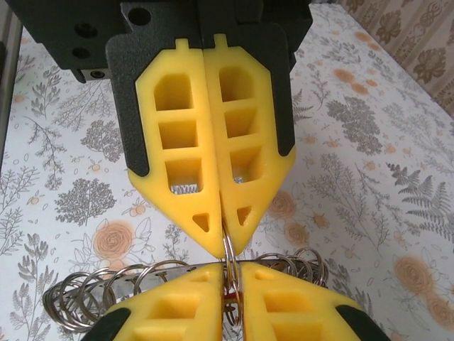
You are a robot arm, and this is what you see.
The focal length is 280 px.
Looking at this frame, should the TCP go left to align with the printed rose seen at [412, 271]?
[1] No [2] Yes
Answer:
[1]
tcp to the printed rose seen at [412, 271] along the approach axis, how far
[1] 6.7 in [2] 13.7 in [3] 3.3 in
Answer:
[1]
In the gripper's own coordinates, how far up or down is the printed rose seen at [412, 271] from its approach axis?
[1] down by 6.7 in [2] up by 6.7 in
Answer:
[1]
